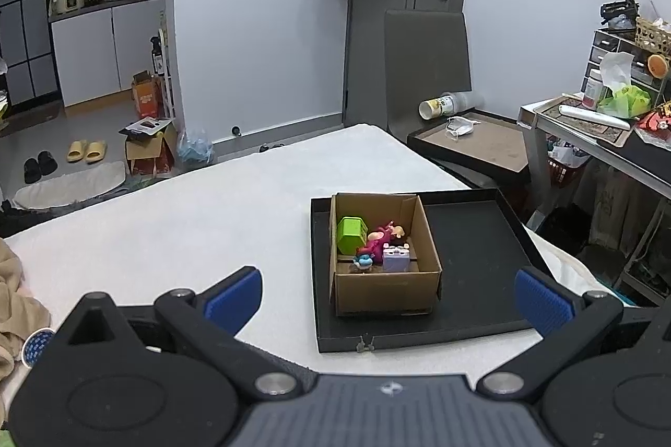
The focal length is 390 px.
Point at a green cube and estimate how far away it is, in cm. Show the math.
Location: (351, 235)
Edges: (350, 256), (352, 217)
Size in pixels = sqrt((352 - 350)^2 + (256 - 217)^2) = 39 px
Actual size: about 6.9 cm
Depth = focal length * actual size / size in pixels = 390 * 6.9 / 39 = 69.0 cm
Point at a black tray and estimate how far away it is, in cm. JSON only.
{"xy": [477, 246], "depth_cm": 73.6}
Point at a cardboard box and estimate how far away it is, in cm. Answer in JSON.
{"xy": [384, 283], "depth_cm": 53.0}
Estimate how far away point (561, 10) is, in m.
1.062
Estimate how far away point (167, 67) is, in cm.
166.5
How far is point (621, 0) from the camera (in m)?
0.890
